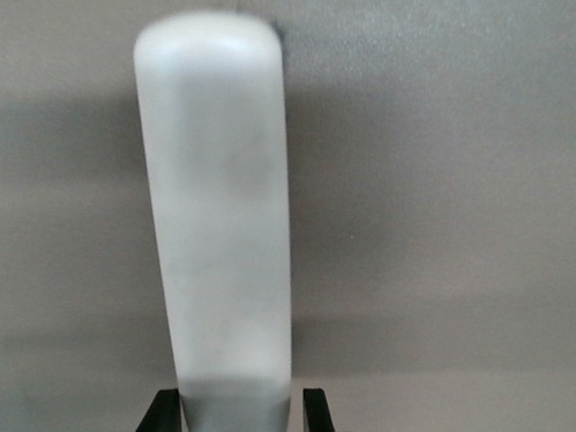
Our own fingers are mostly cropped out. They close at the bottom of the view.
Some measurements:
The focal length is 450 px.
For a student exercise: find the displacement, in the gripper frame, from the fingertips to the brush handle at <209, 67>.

left by 5mm, up by 112mm, back by 34mm

